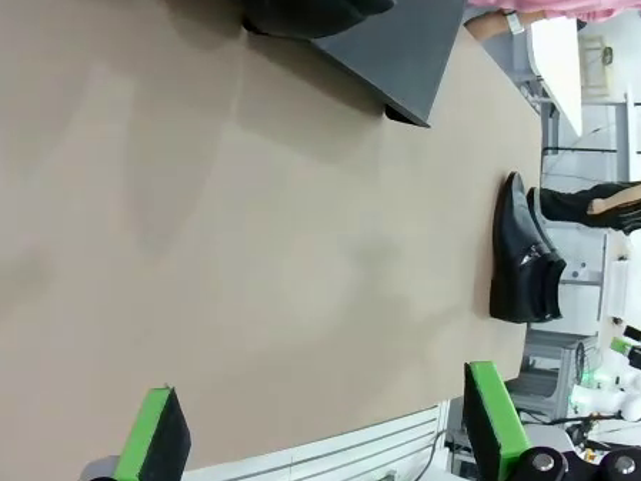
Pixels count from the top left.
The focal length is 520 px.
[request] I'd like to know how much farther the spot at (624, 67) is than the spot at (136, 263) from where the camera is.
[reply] 3021 millimetres.
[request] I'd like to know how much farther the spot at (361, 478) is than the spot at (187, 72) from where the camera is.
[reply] 481 millimetres.
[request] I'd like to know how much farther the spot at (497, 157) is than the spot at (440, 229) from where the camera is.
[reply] 169 millimetres.
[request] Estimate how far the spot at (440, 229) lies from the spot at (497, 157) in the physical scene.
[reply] 262 millimetres.
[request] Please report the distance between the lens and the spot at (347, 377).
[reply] 563 millimetres.
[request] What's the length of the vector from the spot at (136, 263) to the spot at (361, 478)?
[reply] 681 millimetres.
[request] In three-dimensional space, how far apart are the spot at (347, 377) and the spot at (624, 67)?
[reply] 3934 millimetres.
